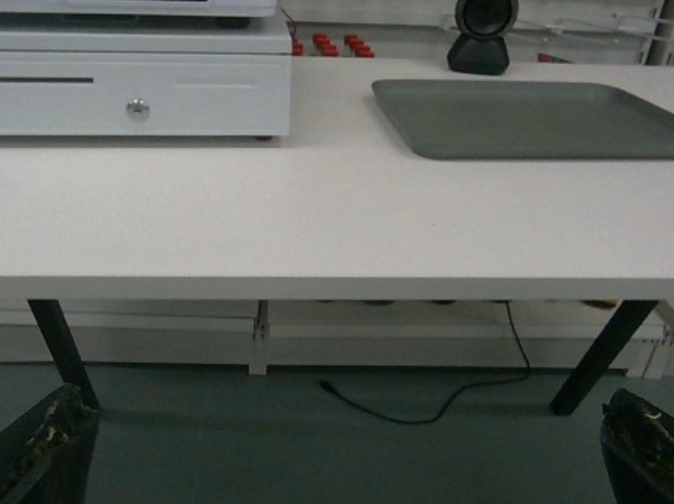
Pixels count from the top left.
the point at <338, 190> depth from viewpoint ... 1.9 ft.
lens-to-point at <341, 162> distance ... 2.1 ft.
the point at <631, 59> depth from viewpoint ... 5.1 ft.
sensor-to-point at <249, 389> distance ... 4.6 ft.
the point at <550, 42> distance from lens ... 5.0 ft.
